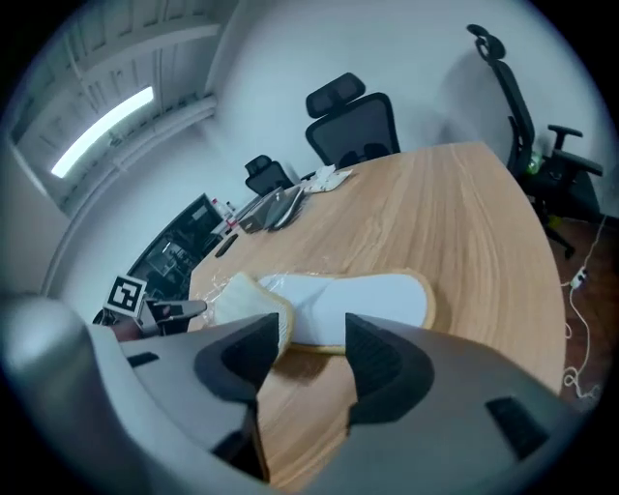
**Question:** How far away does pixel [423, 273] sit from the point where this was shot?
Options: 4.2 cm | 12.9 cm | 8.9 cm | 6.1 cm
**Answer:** 12.9 cm

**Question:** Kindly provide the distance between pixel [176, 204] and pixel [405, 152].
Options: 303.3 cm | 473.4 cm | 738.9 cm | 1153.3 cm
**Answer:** 303.3 cm

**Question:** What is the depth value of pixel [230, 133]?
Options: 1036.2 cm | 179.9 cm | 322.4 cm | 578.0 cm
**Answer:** 179.9 cm

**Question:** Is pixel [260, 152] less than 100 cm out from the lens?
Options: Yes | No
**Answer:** No

